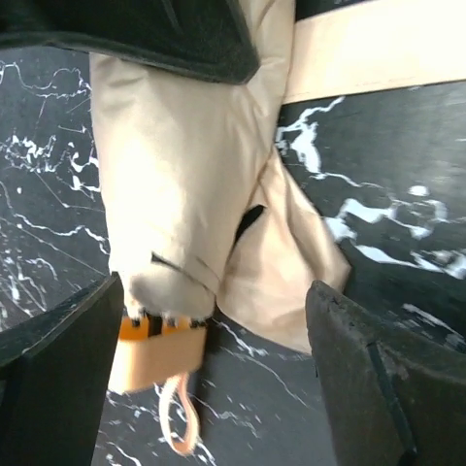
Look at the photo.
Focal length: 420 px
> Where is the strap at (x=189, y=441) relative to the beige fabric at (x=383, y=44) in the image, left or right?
left
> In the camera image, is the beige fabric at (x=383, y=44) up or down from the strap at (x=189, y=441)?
up
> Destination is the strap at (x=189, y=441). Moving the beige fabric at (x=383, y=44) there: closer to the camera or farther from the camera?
farther
